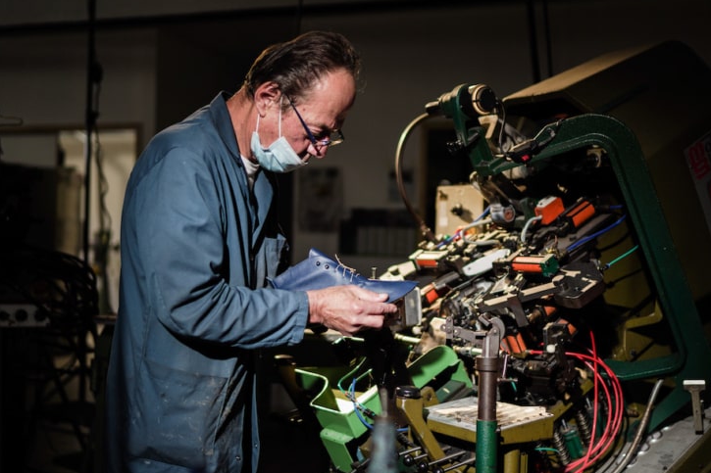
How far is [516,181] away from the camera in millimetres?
2201

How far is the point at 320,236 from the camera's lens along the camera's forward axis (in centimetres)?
521

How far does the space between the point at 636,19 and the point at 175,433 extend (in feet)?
13.2

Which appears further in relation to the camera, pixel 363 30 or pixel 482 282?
pixel 363 30

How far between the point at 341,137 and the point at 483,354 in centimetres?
63

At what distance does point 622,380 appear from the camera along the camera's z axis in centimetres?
200

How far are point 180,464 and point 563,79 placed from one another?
4.72 feet

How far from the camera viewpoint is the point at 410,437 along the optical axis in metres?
1.68

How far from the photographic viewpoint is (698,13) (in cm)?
440

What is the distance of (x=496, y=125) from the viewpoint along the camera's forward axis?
2.05 m

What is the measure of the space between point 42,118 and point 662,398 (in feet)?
17.9

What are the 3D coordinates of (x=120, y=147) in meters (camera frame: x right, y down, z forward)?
(-2.44, -0.92, 7.51)

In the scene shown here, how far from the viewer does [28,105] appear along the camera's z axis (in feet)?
20.0

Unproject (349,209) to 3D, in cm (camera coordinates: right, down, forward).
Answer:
(-4, -19, 510)

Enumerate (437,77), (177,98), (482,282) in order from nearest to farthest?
(482,282)
(437,77)
(177,98)

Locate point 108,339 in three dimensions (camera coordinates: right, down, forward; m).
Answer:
(-0.91, 0.38, 2.64)

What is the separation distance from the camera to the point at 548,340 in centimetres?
184

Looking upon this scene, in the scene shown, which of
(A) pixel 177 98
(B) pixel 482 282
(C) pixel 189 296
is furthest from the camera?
(A) pixel 177 98

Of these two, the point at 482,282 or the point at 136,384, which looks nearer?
the point at 136,384

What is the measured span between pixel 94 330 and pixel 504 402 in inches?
77.8

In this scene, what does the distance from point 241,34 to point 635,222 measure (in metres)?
4.17

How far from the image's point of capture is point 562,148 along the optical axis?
6.35 ft

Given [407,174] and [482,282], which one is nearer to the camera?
[482,282]
